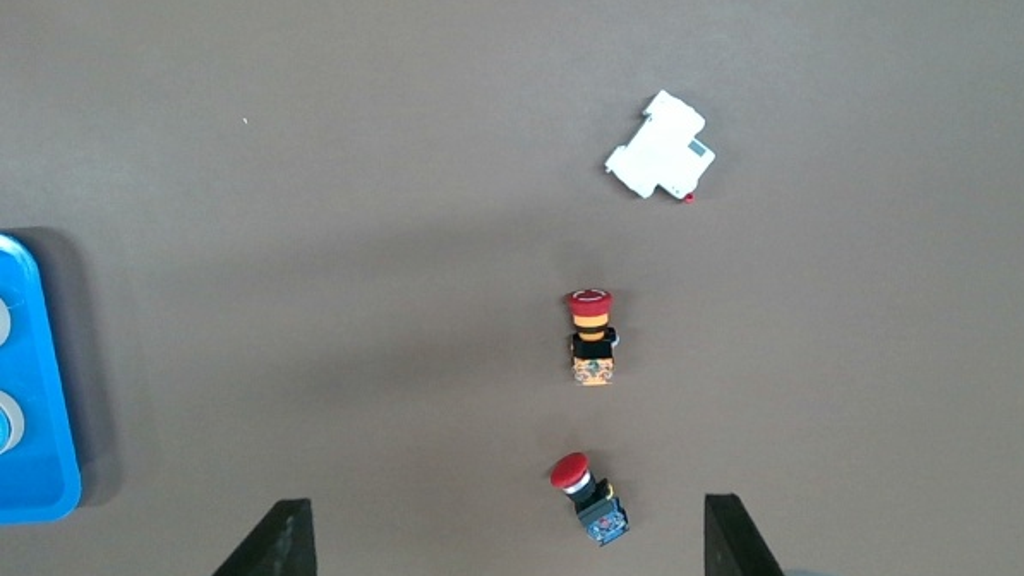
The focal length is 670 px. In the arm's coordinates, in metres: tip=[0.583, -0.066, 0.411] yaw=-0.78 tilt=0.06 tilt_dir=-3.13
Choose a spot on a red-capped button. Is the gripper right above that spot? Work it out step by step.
Red-capped button: pixel (570, 470)
Spot straight below the gripper: (557, 258)
Error right in the picture ≈ 0.010 m
Error up in the picture ≈ -0.187 m
Picture right, in the arm's axes = (cos(yaw), sin(yaw)) = (cos(-0.78), sin(-0.78)) = (0.711, -0.703)
Picture up, in the arm's axes = (-sin(yaw), cos(yaw)) = (0.703, 0.711)
Move = error right * picture right + error up * picture up = 0.010 * (0.711, -0.703) + (-0.187) * (0.703, 0.711) = (-0.124, -0.140) m
Target = tip + move = (0.583, -0.066) + (-0.124, -0.140) = (0.459, -0.206) m
Distance to move = sqrt((-0.124)^2 + (-0.140)^2) = 0.187 m
Lined up (within 0.02 m)? 0.187 >= 0.02, so no
